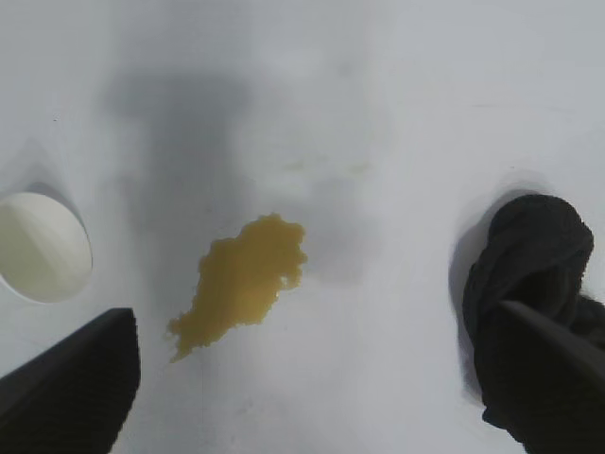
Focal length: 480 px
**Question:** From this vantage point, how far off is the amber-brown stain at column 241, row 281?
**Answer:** about 309 mm

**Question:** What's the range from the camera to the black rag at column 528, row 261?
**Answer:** about 232 mm

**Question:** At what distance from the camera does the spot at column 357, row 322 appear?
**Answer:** about 287 mm

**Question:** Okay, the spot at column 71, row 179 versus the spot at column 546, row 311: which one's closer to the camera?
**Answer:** the spot at column 546, row 311

